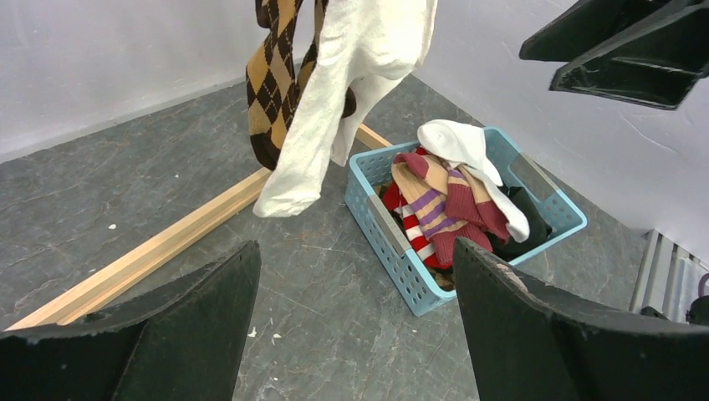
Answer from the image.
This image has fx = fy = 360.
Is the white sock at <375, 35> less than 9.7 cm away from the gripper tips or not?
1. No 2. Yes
1
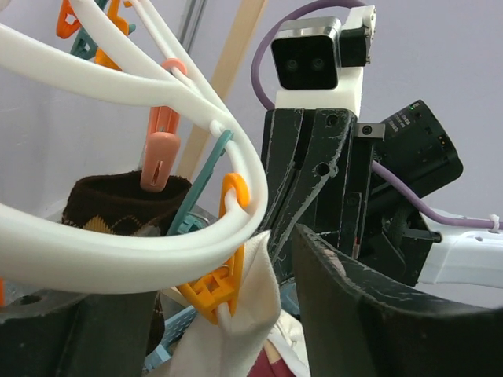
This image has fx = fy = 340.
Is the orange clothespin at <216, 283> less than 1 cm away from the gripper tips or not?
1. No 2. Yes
1
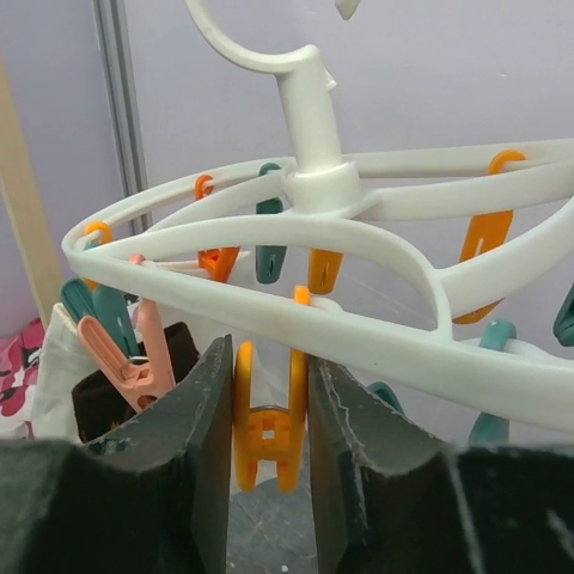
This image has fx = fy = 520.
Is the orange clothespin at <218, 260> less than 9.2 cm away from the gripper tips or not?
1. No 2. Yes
2
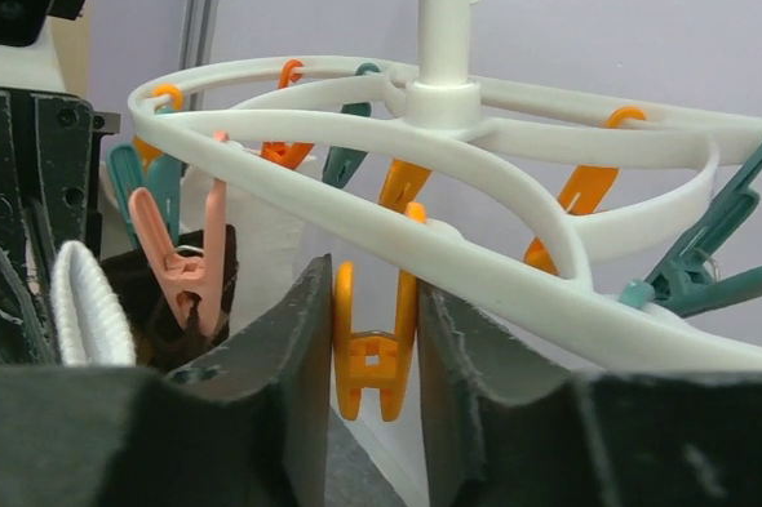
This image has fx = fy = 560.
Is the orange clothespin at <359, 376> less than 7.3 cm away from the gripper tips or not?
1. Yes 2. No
1
